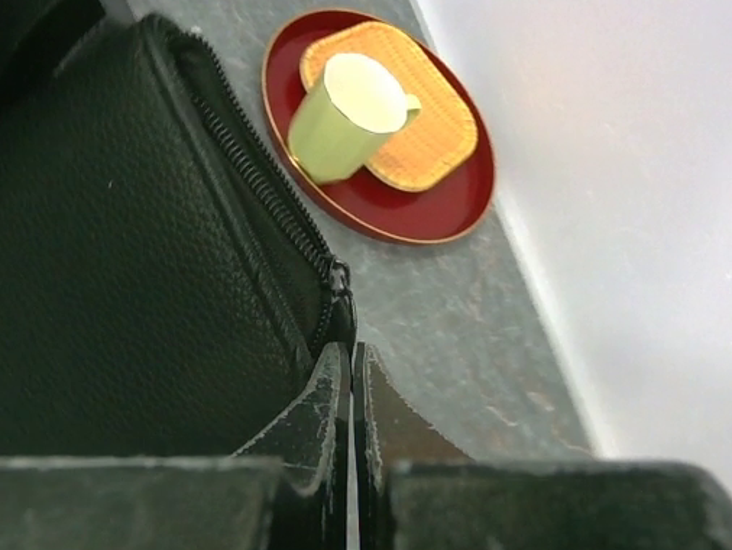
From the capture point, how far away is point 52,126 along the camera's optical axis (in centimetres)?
13.4

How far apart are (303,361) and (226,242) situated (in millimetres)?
32

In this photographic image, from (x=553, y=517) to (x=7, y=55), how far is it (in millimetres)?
155

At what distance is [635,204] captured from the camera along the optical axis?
0.600 m

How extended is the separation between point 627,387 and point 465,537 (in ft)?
2.191

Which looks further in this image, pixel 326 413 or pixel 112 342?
pixel 112 342

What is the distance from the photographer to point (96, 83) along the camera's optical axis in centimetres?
13.2

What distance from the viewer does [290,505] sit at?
4.0 cm

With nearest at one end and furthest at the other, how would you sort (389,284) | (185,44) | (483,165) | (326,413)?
1. (326,413)
2. (185,44)
3. (389,284)
4. (483,165)

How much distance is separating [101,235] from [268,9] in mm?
586

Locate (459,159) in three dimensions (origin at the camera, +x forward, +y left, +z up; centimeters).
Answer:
(66.1, -10.8, 13.4)

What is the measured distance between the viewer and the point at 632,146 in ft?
1.959

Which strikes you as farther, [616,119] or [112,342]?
[616,119]

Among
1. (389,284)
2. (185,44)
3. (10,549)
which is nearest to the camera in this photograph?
(10,549)

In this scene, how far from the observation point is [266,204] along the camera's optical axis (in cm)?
13.6

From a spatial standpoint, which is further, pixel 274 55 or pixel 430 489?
pixel 274 55

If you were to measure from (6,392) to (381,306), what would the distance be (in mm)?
427

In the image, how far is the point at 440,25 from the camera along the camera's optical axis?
791 millimetres

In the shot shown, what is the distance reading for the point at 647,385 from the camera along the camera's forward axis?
607mm

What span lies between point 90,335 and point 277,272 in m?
0.048

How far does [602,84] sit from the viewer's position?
617 mm

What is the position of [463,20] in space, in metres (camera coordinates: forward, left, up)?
(0.761, -0.131, 0.340)

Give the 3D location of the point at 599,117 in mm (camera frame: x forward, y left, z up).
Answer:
(623, -257, 172)
